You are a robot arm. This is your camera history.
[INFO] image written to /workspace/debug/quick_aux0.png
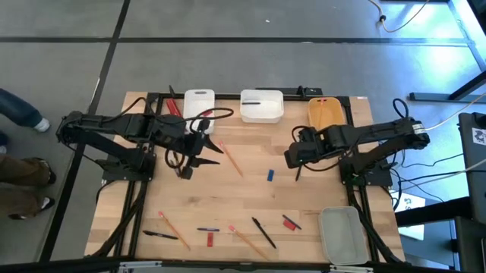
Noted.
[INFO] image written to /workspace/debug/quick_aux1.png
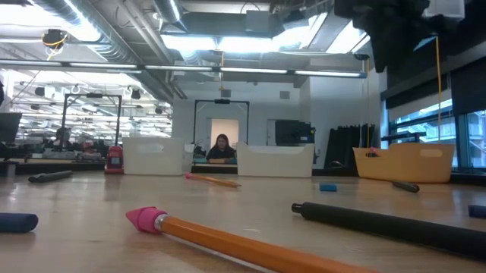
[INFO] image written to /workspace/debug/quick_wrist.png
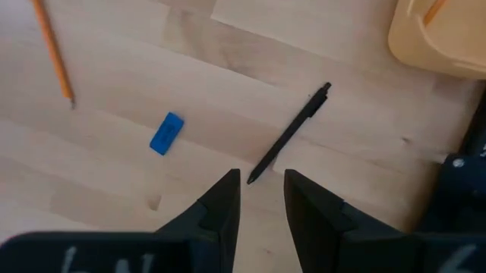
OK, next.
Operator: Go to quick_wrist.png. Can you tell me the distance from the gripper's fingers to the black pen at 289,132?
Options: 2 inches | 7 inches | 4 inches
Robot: 7 inches
